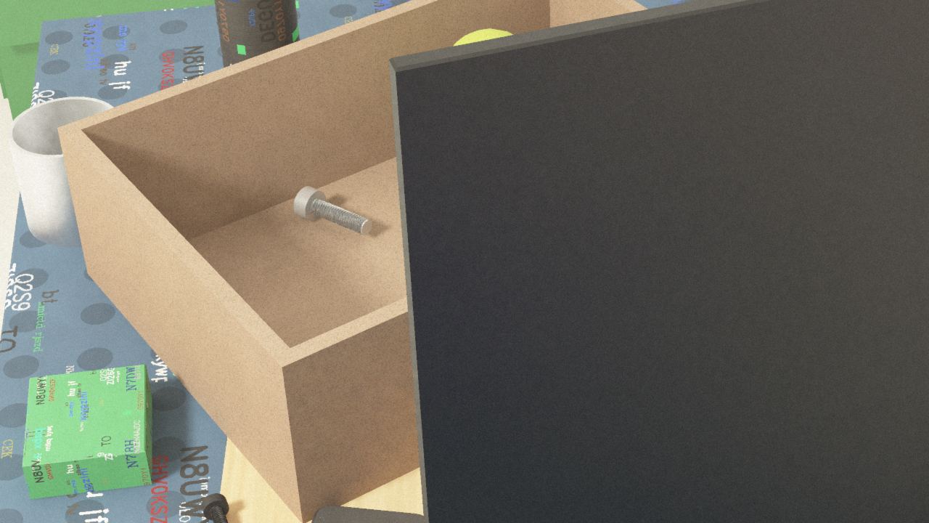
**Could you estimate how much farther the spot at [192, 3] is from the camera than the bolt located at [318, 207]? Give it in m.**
approximately 1.35 metres

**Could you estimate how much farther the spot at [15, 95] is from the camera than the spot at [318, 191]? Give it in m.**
approximately 1.43 metres

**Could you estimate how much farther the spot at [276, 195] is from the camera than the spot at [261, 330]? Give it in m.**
approximately 0.30 metres

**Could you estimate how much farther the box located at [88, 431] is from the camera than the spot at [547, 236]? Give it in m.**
approximately 0.49 metres

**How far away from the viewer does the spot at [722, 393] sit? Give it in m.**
approximately 0.68 metres

